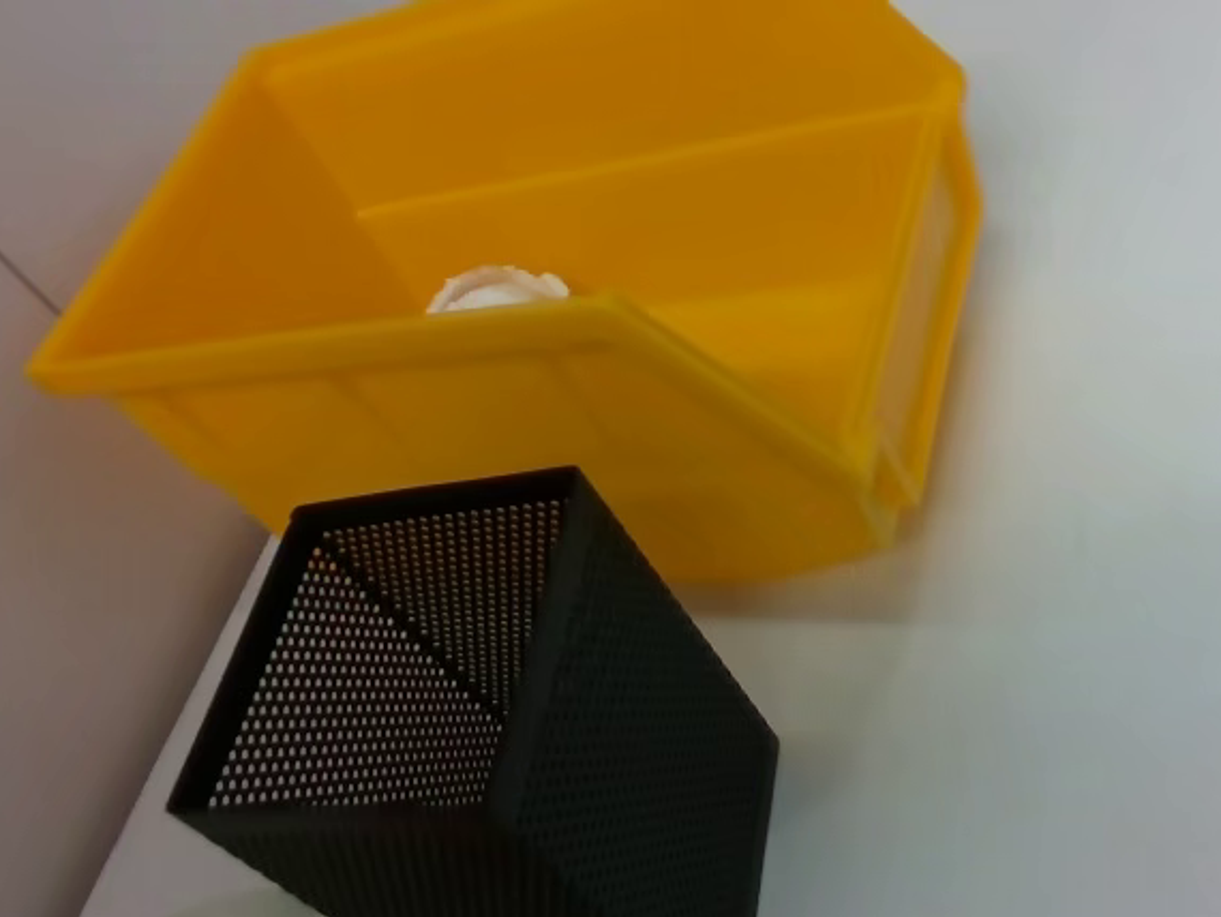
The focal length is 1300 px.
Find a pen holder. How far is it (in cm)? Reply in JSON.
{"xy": [476, 727], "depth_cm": 32.8}
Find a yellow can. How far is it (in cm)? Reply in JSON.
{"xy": [607, 320], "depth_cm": 26.4}
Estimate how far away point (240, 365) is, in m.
0.317
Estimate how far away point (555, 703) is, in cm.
22.9
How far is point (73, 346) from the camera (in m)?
0.353
